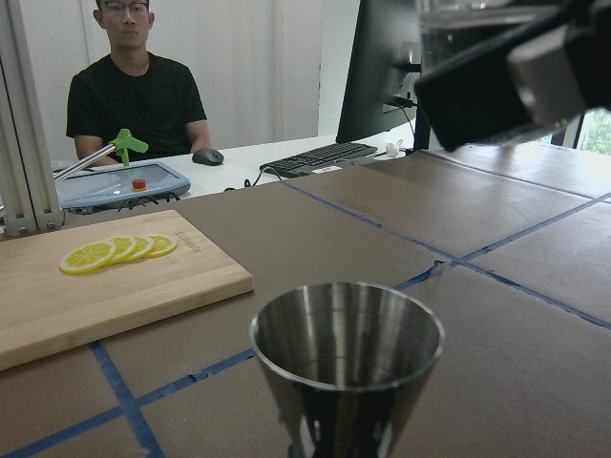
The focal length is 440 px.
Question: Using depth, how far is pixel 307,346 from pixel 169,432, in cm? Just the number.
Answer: 20.6

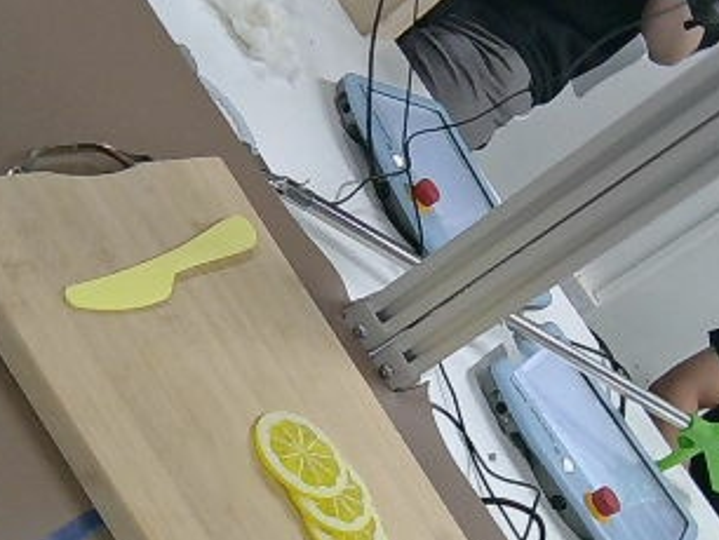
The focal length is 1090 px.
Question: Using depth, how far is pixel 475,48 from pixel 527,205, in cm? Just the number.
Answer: 91.5

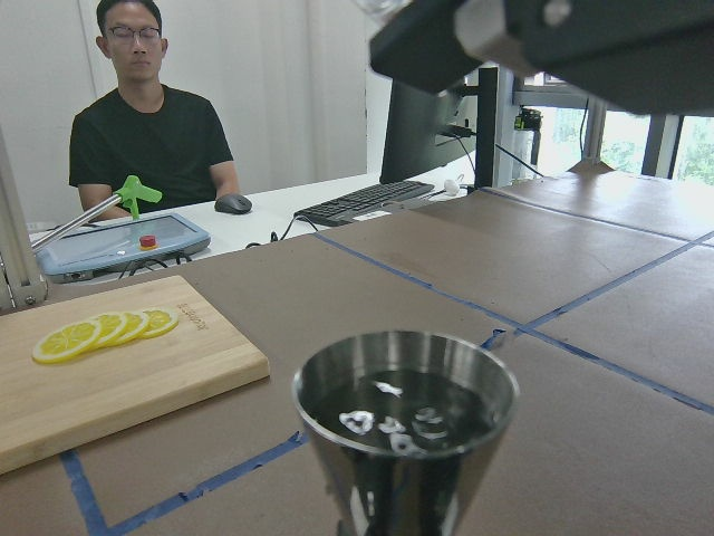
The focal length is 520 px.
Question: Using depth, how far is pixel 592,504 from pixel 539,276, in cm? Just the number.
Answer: 36.2

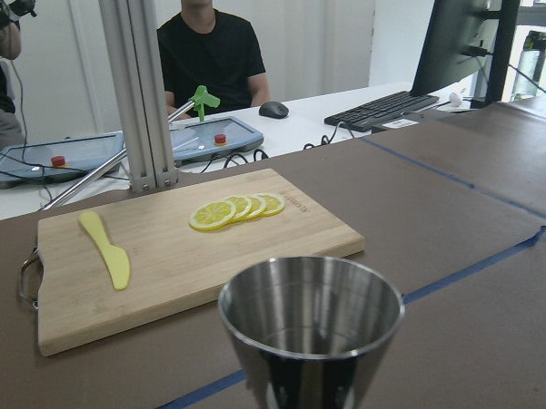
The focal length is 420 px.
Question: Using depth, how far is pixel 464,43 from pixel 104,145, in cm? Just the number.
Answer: 91.3

